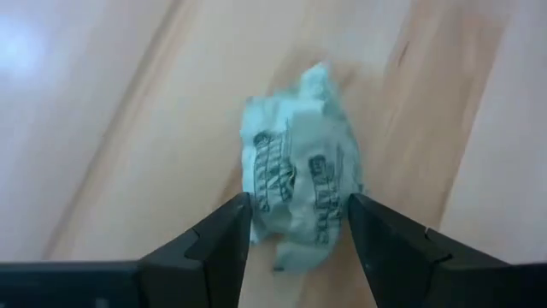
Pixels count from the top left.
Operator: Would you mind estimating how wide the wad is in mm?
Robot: 46
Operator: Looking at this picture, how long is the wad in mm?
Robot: 69
